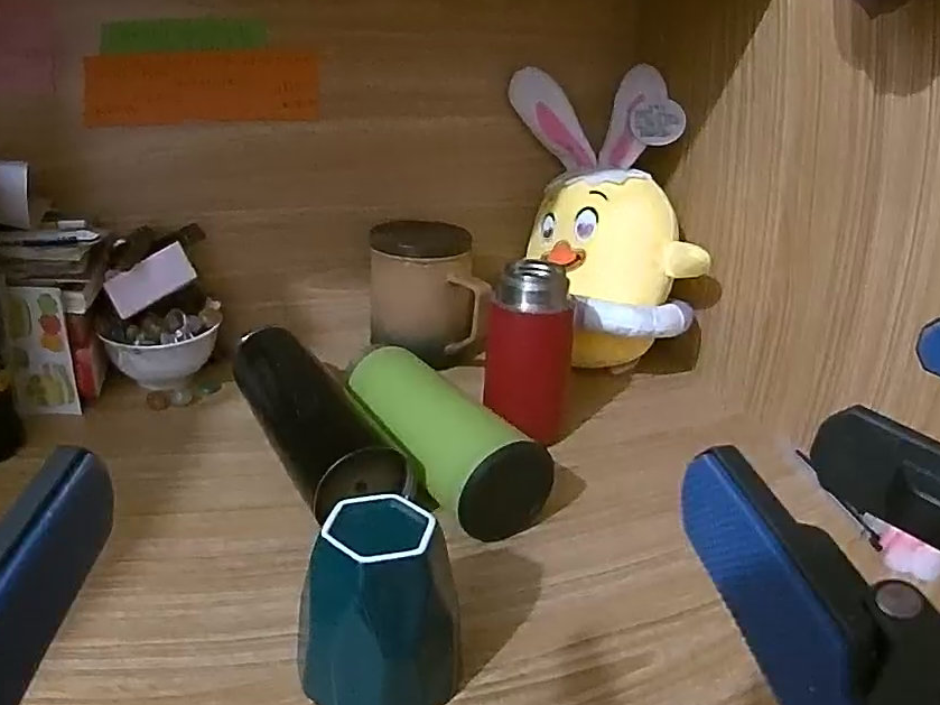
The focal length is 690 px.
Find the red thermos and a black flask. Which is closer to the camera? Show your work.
Red thermos: at (529, 352), depth ~ 45.5 cm
Black flask: at (316, 430), depth ~ 39.4 cm
Depths: 39.4 < 45.5
Closer to the camera: black flask
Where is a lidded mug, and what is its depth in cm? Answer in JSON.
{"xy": [422, 285], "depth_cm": 57.4}
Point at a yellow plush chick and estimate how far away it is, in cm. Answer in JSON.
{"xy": [613, 262], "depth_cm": 54.9}
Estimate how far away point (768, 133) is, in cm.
48.4
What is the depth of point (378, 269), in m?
0.594
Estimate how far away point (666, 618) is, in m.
0.305
